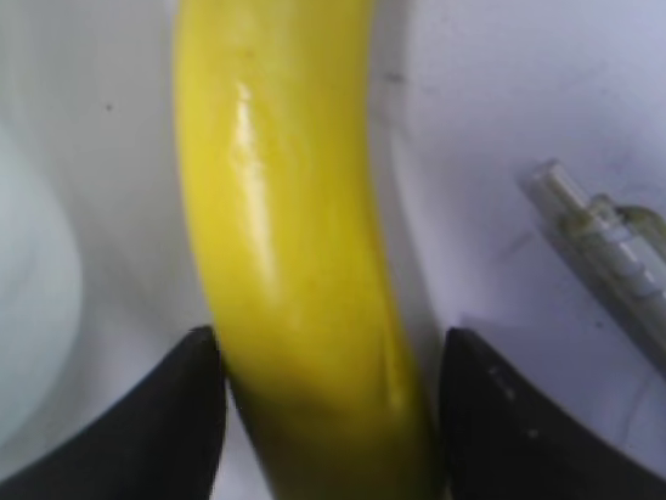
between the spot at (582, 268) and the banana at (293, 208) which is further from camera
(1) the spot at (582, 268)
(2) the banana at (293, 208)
1

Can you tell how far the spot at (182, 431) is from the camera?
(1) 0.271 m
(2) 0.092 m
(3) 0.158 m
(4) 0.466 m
2

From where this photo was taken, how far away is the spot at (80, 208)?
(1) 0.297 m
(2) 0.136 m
2

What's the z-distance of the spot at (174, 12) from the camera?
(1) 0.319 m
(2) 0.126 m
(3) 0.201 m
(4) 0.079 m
2

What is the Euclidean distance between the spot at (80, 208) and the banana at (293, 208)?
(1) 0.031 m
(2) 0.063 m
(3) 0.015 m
2

